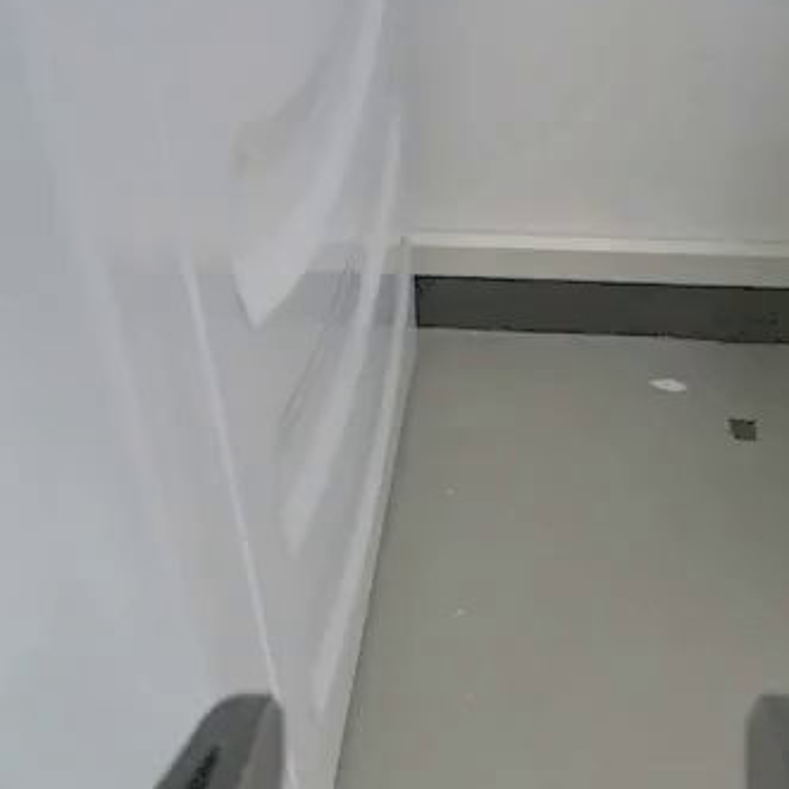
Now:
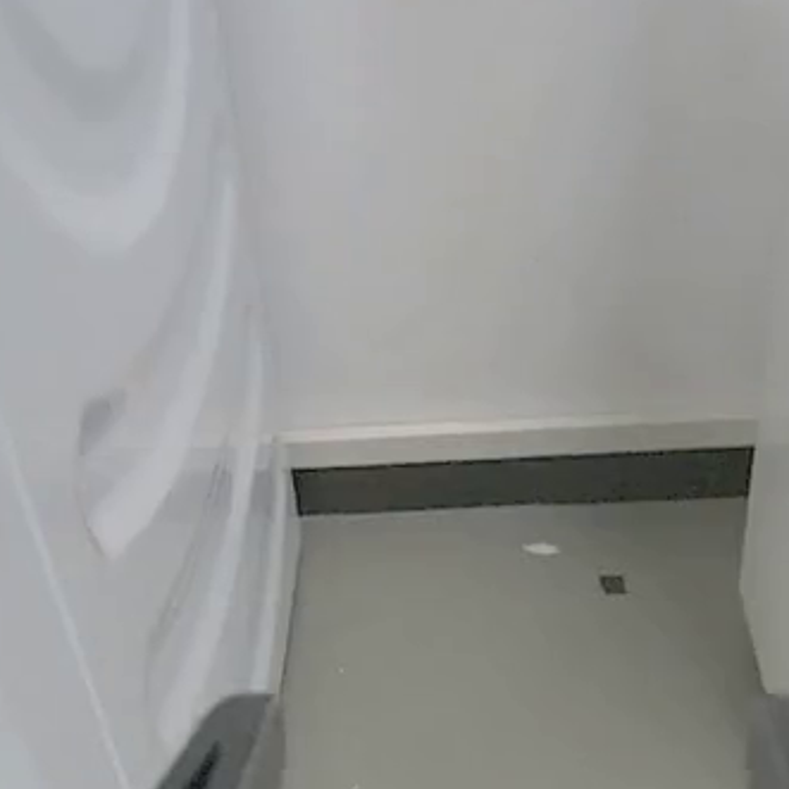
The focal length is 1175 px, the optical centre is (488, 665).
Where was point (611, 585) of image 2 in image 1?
[741, 429]
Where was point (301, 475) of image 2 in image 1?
[424, 282]
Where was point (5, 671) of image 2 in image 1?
[148, 417]
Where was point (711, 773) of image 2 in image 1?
out of view
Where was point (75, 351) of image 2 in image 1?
[233, 75]
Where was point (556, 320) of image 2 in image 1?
[718, 131]
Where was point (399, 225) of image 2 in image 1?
[560, 6]
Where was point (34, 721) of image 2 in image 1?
[171, 479]
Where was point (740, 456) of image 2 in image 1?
out of view
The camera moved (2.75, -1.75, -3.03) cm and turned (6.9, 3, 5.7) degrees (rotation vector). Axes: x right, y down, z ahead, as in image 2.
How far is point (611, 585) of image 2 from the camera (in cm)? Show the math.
Match in image 1: (741, 429)
Lens distortion: small
With the camera's turn undone = (741, 429) rotated by (-6.9, -3, -5.7) degrees = (656, 555)
Parallax in x = 656 - 611 = 45 px
Pixels from centre = 656 - 488 = 168 px
Depth = (focal length · move right - pixels from centre · move ahead) / parallax = (1175 · 2.75 - 168 · (-3.03)) / 45 = (3231.25 - (-509.04)) / 45 = 3740.29 / 45 = 83.1 cm
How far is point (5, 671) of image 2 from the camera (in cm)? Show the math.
Match in image 1: (148, 417)
Lens distortion: small
With the camera's turn undone = (148, 417) rotated by (-6.9, -3, -5.7) degrees = (70, 596)
Parallax in y = 596 - 671 = -75 px
Pixels from centre = 596 - 665 = -69 px
Depth = (focal length · move down - pixels from centre · move ahead) / parallax = (1175 · (-1.75) - (-69) · (-3.03)) / (-75) = (-2056.25 - 209.07) / (-75) = -2265.32 / (-75) = 30.2 cm
